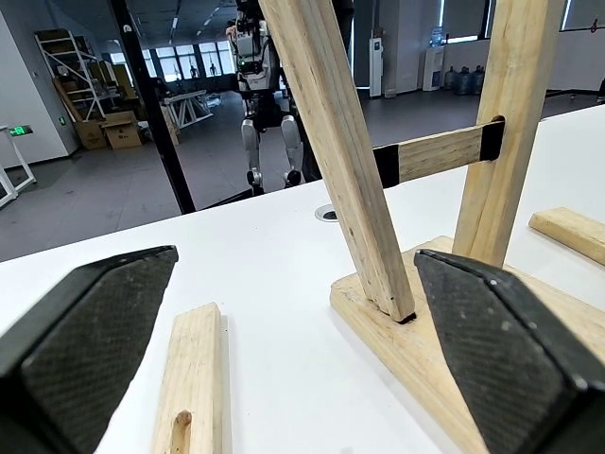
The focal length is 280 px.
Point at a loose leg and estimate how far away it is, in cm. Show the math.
Pixel: (195, 377)
Endpoints: (163, 378), (228, 378)
Size in pixels = 228 - 163 = 65 px
Real size ≈ 4.4 cm
Distance = focal length · real size / size in pixels = 280 · 4.4 / 65 = 19.0 cm
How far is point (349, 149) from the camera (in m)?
0.151
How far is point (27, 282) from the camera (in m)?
0.347
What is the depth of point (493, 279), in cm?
6.3
